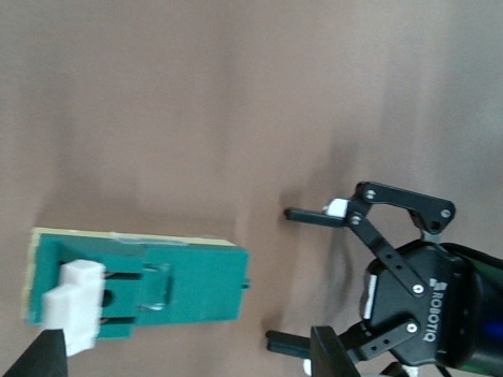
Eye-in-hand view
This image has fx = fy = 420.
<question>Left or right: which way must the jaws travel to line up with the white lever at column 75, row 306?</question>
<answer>left</answer>
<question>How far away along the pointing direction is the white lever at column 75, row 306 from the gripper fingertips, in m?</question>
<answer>about 0.005 metres</answer>
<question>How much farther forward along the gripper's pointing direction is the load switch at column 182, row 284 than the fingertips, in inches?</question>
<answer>about 2.5 inches</answer>
